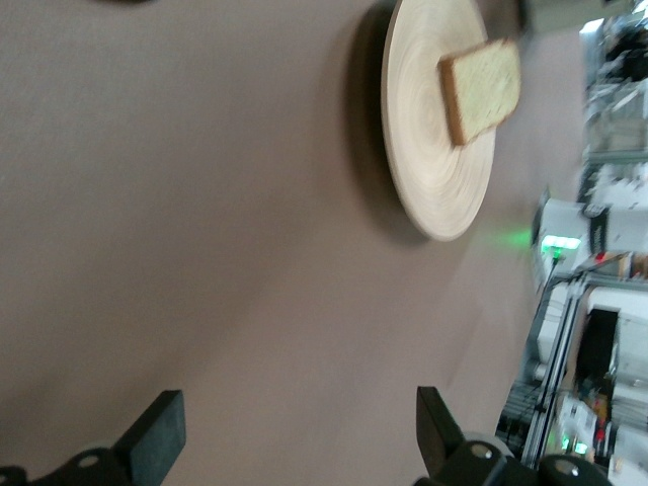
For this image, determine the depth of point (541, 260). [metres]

1.027

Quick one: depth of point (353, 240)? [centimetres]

41.5

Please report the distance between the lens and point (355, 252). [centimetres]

42.0

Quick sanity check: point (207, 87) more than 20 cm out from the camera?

Yes.

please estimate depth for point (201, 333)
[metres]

0.284

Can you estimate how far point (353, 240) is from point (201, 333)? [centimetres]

19.0

